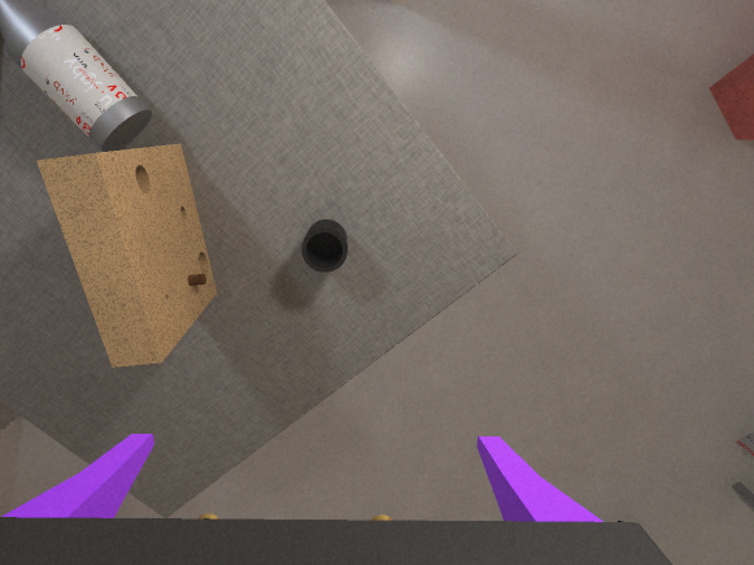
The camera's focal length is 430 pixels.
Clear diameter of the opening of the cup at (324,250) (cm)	4
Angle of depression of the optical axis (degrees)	70
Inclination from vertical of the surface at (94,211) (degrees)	90
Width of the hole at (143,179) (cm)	2
